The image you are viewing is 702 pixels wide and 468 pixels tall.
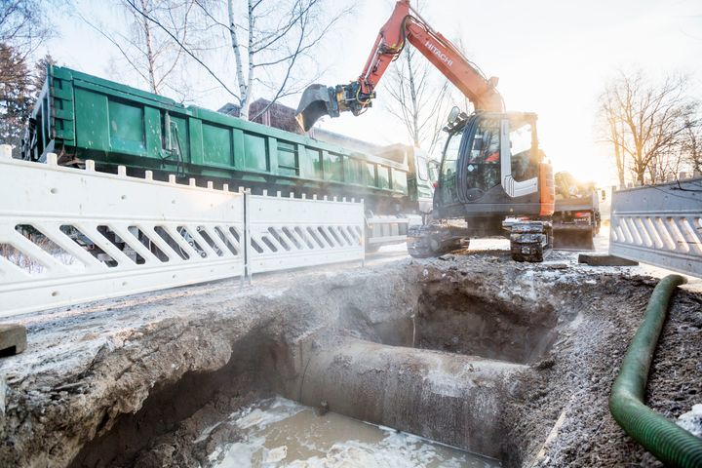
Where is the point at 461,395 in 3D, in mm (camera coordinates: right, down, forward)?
(913, 1331, 2619)

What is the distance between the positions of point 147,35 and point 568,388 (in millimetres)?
15183

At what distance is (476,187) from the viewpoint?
6574 mm

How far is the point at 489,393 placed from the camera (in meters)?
2.54

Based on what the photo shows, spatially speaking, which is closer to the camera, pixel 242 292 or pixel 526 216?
pixel 242 292

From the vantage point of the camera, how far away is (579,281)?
3.67m

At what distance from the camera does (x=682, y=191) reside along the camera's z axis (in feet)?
12.0

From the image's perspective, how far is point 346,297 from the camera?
163 inches

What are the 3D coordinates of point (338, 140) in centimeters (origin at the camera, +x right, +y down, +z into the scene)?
(-83, -631, 2153)

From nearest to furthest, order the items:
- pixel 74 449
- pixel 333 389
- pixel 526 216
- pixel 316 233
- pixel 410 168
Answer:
pixel 74 449
pixel 333 389
pixel 316 233
pixel 526 216
pixel 410 168

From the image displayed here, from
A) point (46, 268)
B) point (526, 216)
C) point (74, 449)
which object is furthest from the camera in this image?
point (526, 216)

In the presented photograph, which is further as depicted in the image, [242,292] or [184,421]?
[242,292]

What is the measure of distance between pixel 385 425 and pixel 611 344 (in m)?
1.92

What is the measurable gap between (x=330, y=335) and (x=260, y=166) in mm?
3830

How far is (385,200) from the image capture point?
32.6ft

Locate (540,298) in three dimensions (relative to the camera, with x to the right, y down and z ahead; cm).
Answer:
(225, 77, 377)

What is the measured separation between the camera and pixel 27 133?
203 inches

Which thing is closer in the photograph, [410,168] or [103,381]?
[103,381]

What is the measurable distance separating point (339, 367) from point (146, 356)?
169 centimetres

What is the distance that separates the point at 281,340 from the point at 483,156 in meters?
5.42

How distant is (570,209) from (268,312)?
35.1 ft

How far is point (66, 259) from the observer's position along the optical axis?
7121 mm

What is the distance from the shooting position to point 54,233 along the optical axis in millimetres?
2340
